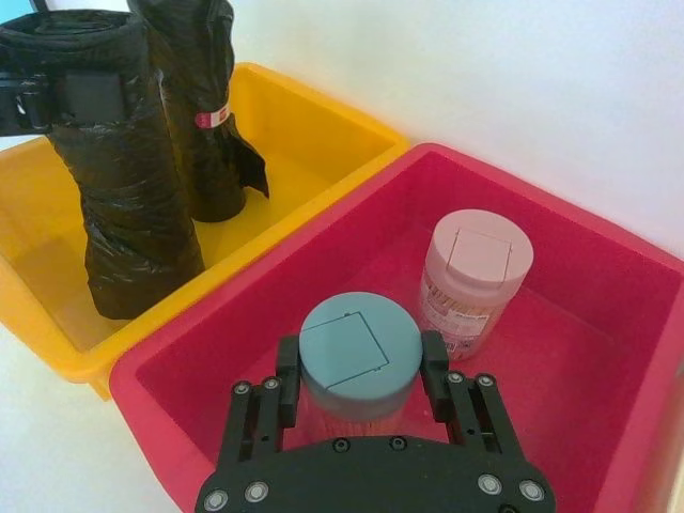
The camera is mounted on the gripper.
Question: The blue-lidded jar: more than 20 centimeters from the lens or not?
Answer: No

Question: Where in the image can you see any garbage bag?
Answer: (129, 204)

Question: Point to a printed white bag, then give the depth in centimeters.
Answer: I can't spot any printed white bag.

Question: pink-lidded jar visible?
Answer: Yes

